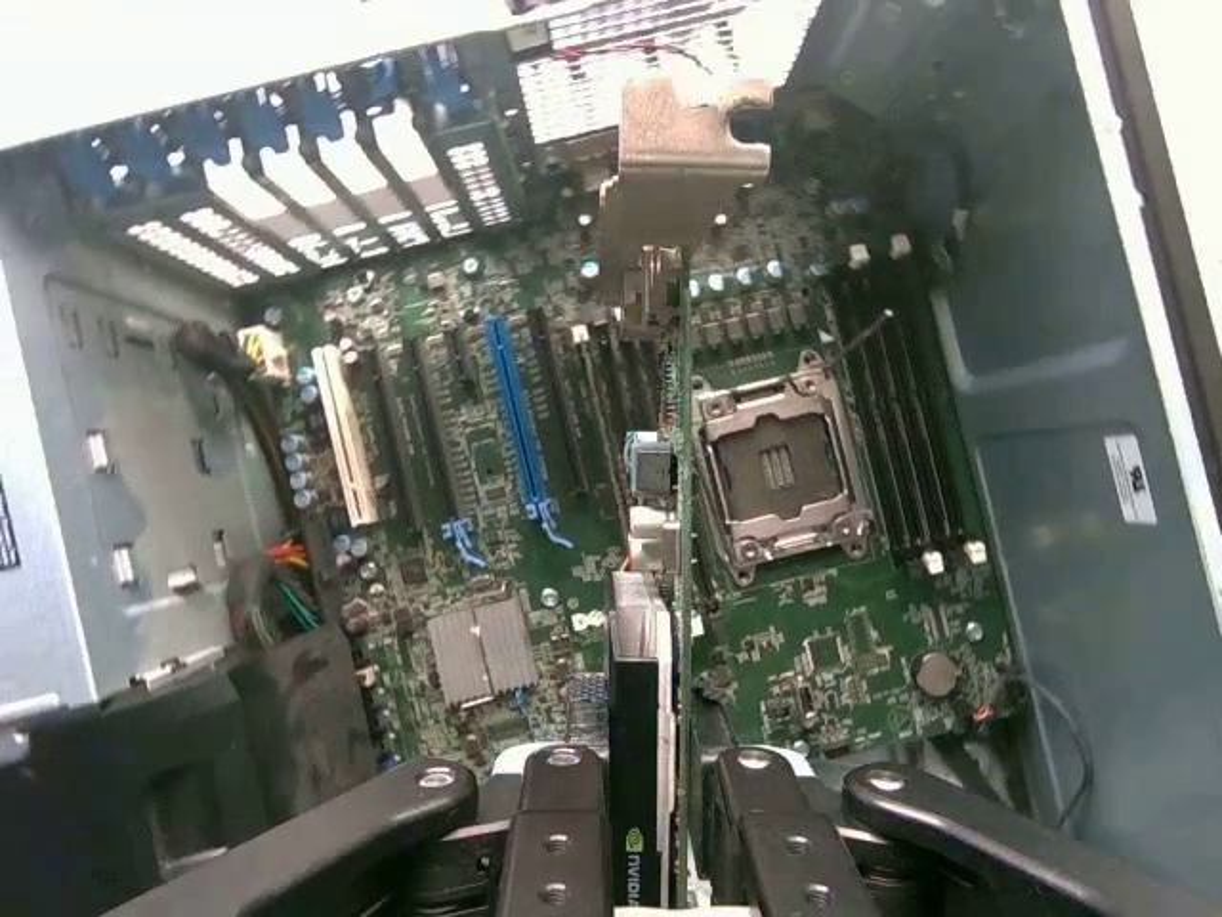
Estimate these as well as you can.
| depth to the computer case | 26.2 centimeters |
